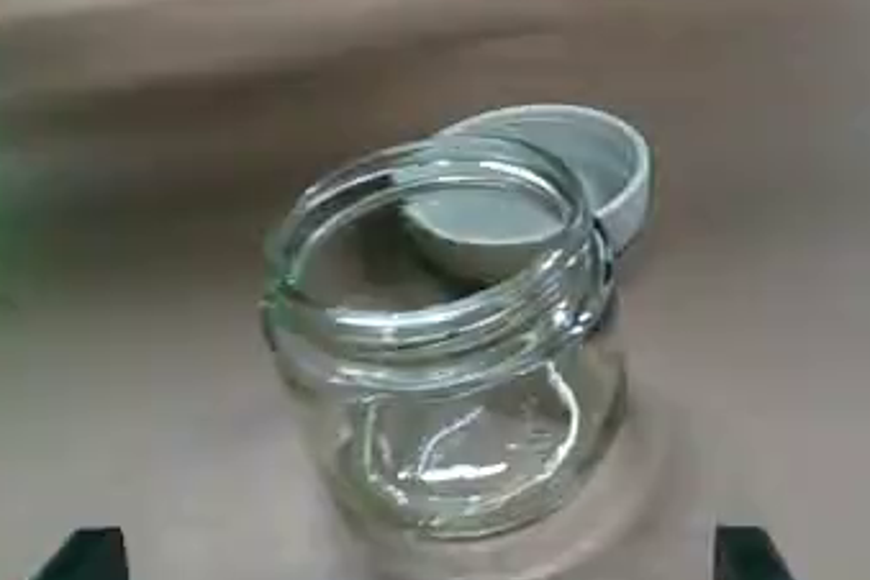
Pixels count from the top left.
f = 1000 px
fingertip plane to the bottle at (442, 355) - 0.063 m
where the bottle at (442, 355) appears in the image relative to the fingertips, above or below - above
